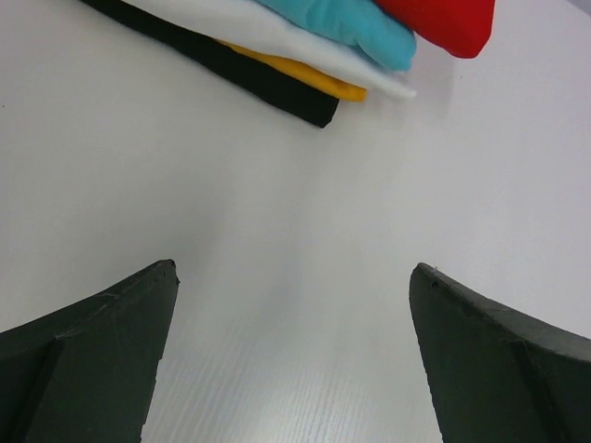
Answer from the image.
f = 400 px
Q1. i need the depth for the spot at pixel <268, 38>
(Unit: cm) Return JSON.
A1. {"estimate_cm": 25.8}

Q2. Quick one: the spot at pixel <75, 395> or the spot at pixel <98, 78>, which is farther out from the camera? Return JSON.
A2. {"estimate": "spot at pixel <98, 78>"}

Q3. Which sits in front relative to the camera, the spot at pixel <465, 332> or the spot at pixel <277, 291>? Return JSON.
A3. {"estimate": "spot at pixel <465, 332>"}

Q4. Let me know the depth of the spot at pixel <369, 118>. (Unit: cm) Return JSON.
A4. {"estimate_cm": 33.9}

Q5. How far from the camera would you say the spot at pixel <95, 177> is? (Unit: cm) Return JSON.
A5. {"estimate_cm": 25.3}

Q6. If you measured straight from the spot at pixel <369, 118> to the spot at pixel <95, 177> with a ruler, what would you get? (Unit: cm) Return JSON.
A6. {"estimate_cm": 21.7}

